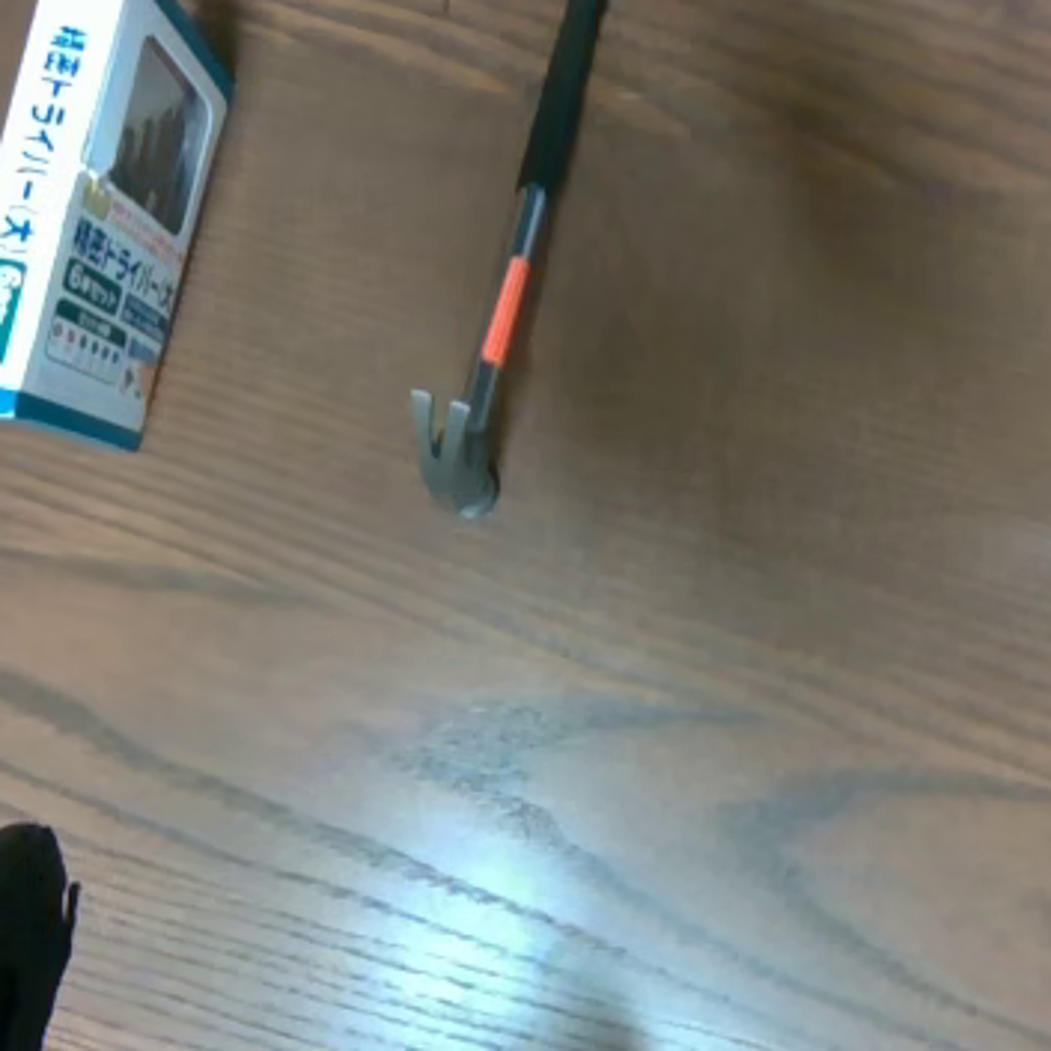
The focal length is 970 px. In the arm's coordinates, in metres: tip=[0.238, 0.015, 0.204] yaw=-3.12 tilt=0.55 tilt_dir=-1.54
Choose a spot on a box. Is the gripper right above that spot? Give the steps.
Box: pixel (123, 90)
Spot straight below the gripper: (602, 699)
Gap right in the picture ≈ -0.131 m
Gap up in the picture ≈ 0.168 m
Picture right, in the arm's axes = (cos(yaw), sin(yaw)) = (cos(-3.12), sin(-3.12)) = (-1.000, -0.022)
Picture up, in the arm's axes = (-sin(yaw), cos(yaw)) = (0.022, -1.000)
Move = gap right · picture right + gap up · picture up = -0.131 · (-1.000, -0.022) + 0.168 · (0.022, -1.000) = (0.135, -0.165) m
Goal = tip + move = (0.238, 0.015) + (0.135, -0.165) = (0.373, -0.150) m
Distance to move = √(0.135² + (-0.165)²) = 0.213 m
Lined up (within 0.02 m)? 0.213 ≥ 0.02, so no
